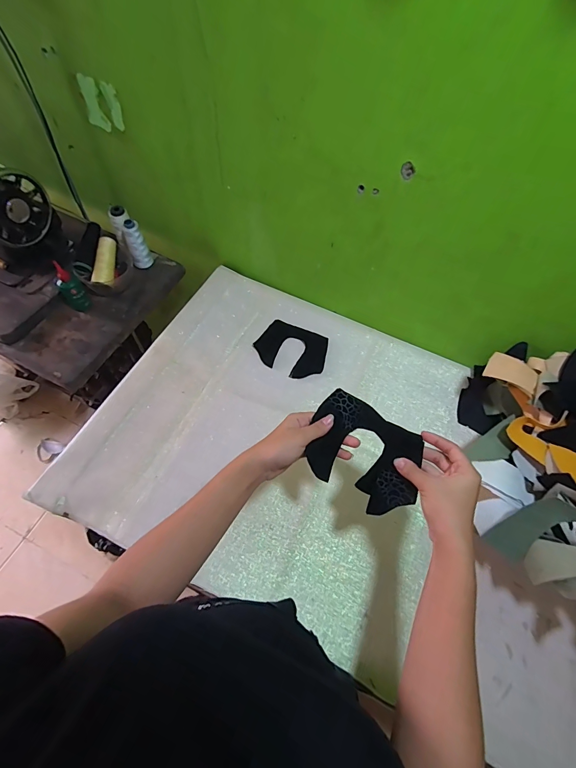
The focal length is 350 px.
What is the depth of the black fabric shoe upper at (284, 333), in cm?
75.3
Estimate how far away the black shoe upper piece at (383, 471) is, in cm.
43.6
